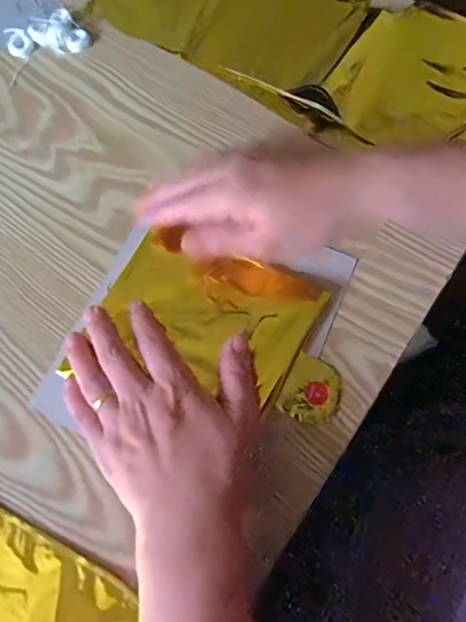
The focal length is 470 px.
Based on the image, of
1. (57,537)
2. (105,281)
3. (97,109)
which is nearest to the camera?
(57,537)

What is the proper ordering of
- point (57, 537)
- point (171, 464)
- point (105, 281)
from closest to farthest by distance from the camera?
point (171, 464) → point (57, 537) → point (105, 281)

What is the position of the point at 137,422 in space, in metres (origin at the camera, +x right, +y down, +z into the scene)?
(-0.057, 0.064, 0.279)

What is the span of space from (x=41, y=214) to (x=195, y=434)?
0.710ft

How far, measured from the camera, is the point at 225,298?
335mm

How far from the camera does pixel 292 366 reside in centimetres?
32.7

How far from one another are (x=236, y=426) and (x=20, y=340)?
0.569 ft

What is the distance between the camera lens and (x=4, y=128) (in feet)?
1.25

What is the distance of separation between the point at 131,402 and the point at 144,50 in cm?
31.7

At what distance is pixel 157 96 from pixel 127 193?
10.1 cm

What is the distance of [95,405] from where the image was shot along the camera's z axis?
29.4 centimetres

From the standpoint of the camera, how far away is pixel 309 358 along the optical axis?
12.95 inches

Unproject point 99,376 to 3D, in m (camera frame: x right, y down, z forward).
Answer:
(-0.085, 0.041, 0.299)

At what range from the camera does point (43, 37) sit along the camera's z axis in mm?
401

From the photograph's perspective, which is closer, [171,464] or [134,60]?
[171,464]

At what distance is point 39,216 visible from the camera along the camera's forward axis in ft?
1.18

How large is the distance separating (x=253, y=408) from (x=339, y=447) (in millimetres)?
66

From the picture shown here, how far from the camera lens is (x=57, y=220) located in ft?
1.18

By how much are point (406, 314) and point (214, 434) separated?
0.16 metres

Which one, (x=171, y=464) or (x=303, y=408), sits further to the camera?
(x=303, y=408)

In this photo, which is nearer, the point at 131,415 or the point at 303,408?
the point at 131,415

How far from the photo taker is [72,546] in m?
0.30

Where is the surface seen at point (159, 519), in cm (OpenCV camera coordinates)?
(-3.8, 10.5, 25.1)
